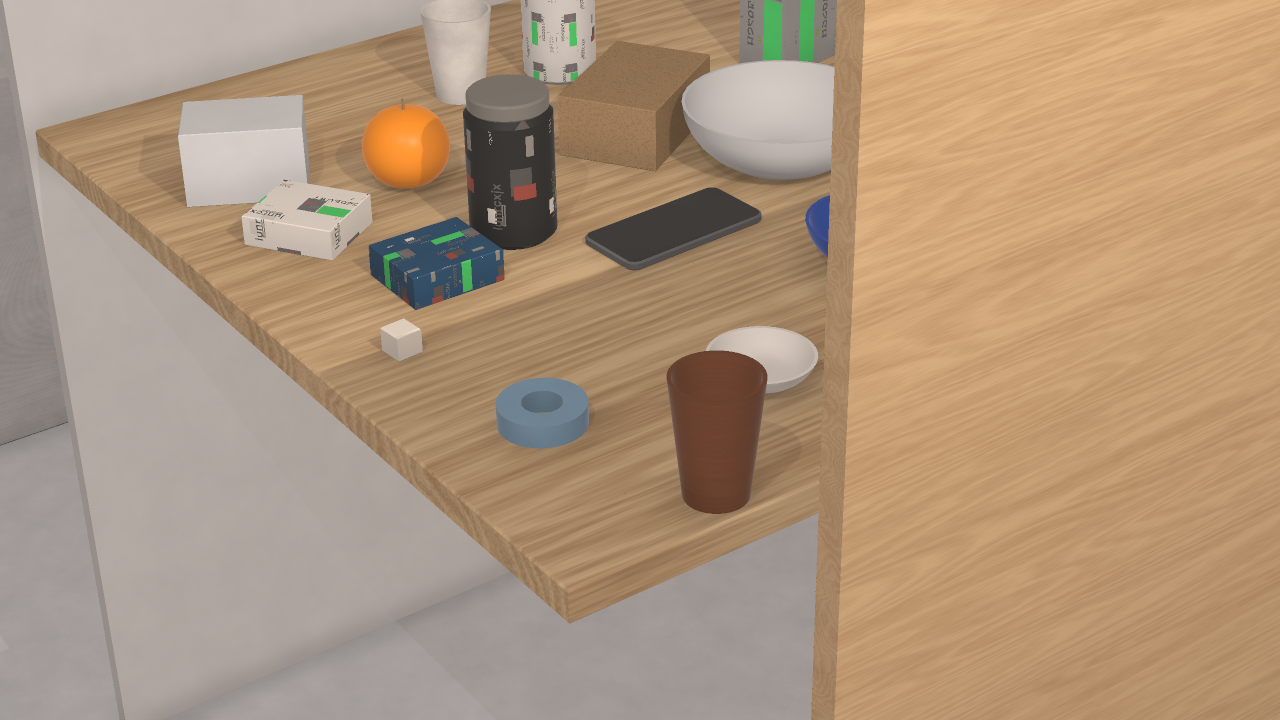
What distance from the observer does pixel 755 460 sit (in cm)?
157.8

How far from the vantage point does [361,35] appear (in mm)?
2324

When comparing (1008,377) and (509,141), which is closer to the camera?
(1008,377)

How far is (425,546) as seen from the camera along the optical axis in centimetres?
268.5

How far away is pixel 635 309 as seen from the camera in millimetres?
1832

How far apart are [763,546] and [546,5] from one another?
0.913 meters

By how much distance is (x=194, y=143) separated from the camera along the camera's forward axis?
1.969 m

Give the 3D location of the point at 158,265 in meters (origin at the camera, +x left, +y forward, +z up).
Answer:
(0.499, 2.294, 0.098)

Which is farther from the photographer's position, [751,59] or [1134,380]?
[751,59]

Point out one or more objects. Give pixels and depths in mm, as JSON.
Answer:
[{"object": "block", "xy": [401, 340], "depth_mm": 1755}, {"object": "bowl", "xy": [773, 352], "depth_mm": 1756}]

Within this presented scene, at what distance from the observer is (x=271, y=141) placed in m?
1.977

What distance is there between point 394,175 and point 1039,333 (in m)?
0.907

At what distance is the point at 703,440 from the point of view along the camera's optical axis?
1.540 meters

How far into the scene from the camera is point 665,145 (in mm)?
2063

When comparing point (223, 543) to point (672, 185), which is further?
point (223, 543)

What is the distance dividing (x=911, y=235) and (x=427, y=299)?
0.785 metres

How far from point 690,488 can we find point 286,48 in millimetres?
907

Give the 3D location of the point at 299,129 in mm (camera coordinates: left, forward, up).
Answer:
(304, 1974, 206)
